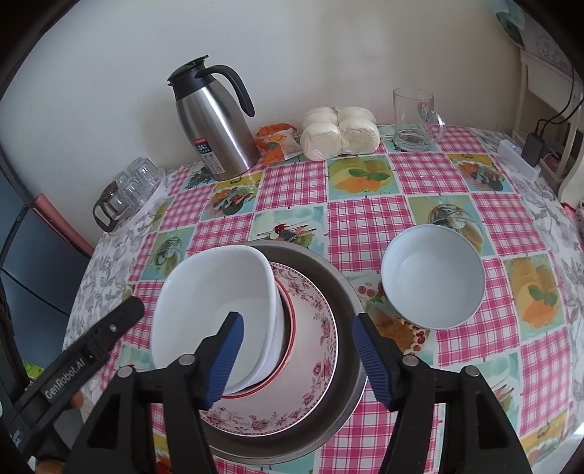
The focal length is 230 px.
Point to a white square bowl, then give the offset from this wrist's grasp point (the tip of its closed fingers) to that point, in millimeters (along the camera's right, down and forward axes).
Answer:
(215, 303), offset (-75, 6, 65)

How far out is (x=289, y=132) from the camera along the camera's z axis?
0.436 m

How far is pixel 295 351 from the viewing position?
20.2 centimetres

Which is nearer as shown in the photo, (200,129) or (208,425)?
(208,425)

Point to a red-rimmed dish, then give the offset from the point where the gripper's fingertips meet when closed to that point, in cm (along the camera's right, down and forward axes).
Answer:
(288,328), offset (-0.6, 1.4, 2.5)

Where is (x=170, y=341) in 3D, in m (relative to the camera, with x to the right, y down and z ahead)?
(-0.100, 0.068, 0.150)

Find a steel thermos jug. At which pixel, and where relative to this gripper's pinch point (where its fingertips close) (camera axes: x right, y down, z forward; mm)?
(215, 120), offset (-155, -297, 222)

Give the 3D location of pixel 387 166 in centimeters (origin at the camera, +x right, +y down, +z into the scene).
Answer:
(15.9, -15.9, 34.8)

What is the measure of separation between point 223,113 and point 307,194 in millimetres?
235

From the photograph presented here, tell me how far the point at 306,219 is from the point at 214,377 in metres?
0.283

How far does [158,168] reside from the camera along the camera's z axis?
569mm

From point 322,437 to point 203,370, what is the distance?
131 mm

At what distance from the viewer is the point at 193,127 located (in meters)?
0.351

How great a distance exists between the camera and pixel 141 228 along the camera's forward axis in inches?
18.54

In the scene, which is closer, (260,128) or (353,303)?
(353,303)

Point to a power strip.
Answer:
[518, 160]

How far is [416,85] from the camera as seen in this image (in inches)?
13.98

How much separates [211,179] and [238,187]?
0.365 feet

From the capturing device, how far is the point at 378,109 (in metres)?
0.432

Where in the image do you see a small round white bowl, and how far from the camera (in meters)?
(434, 277), 0.211 meters

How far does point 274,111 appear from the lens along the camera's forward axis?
469 mm

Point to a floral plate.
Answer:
(314, 350)

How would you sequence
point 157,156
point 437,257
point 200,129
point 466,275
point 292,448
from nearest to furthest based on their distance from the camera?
point 292,448 → point 466,275 → point 437,257 → point 200,129 → point 157,156
